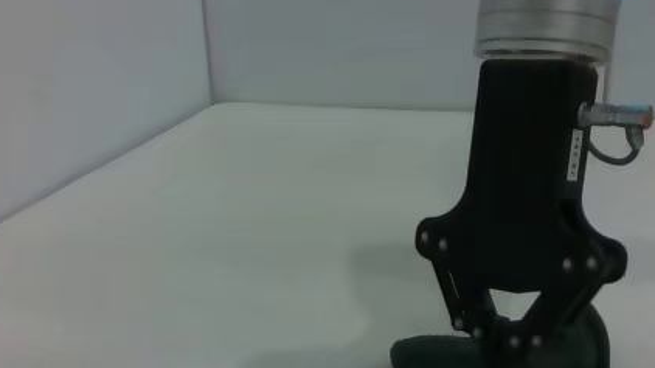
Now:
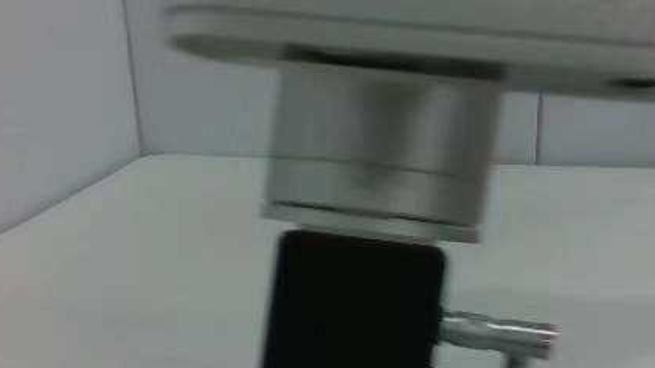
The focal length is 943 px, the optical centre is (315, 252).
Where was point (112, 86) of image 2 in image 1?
[185, 35]
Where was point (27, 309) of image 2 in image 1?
[107, 247]
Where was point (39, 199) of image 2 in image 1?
[117, 144]
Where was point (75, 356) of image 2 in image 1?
[153, 291]
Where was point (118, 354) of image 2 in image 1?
[193, 291]
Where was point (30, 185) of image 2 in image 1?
[108, 130]
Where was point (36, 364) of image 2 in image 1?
[117, 297]
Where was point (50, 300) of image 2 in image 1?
[129, 239]
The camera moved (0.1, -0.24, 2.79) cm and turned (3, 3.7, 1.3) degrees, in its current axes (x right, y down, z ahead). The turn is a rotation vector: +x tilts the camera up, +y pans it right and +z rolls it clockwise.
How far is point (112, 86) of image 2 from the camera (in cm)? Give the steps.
Same point in image 1: (185, 35)
Lens distortion: small
Corrected for the turn = (185, 35) rotated by (-3, -3.7, -1.3) degrees = (120, 88)
Shift in x = 120 − 112 = 8 px, too small to triangulate
Depth by eye ≈ 88.7 cm
